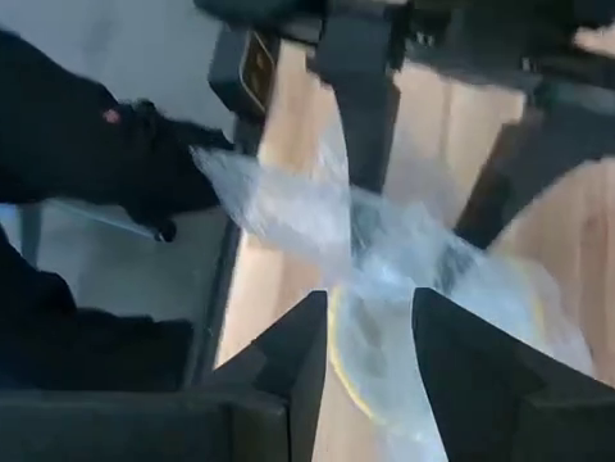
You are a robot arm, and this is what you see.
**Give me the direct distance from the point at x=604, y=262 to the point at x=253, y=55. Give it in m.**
approximately 0.273 metres

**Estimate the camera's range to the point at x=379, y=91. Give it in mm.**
approximately 147 millimetres

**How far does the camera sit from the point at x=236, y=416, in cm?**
approximately 3.5 centimetres

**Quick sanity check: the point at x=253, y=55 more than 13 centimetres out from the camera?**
yes

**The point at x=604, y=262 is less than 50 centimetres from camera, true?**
yes

